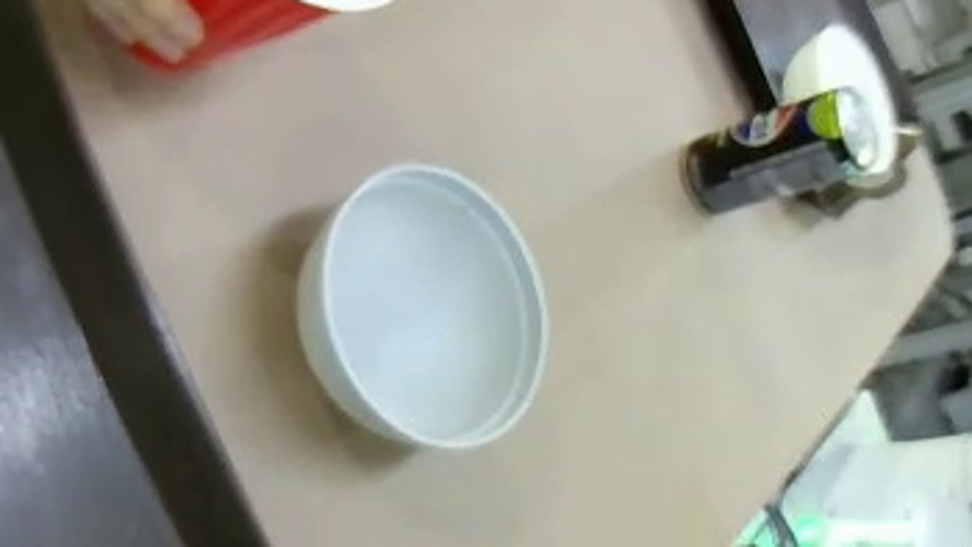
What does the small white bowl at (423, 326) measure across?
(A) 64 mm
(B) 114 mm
(B) 114 mm
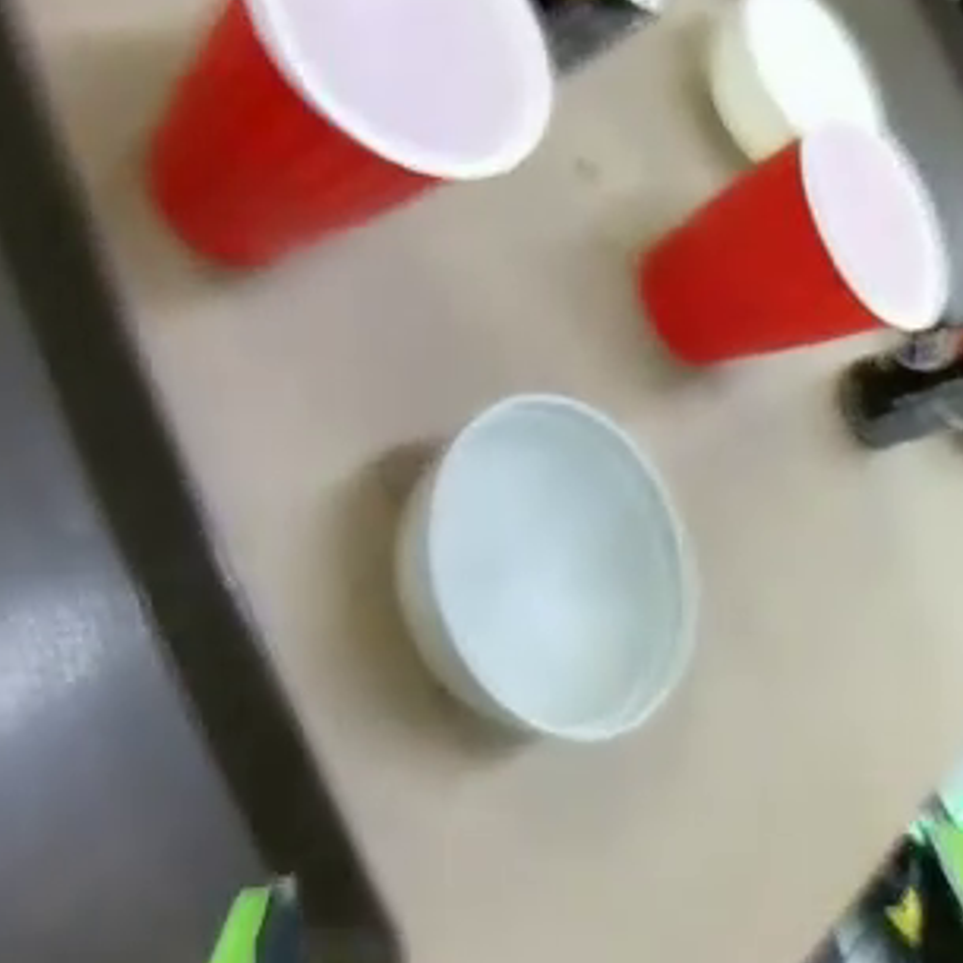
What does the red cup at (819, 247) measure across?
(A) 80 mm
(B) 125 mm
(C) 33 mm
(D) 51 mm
(A) 80 mm
